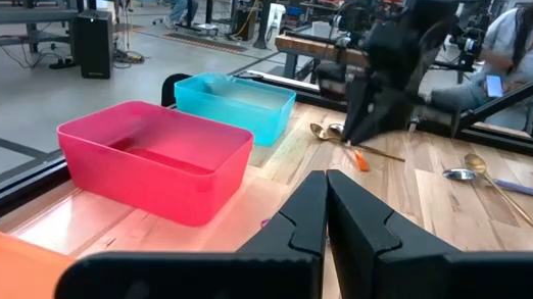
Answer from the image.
how wide the glossy pink bin at 147,145 is? A rough figure will do.
Answer: 19 centimeters
How far from the camera would you say the teal bin at 238,108 is? A rough figure will do.
Answer: 52 centimeters
Length of the straight line joining the spoon at 476,165 and the glossy pink bin at 147,145? A rough figure will do.
Answer: 53 centimeters
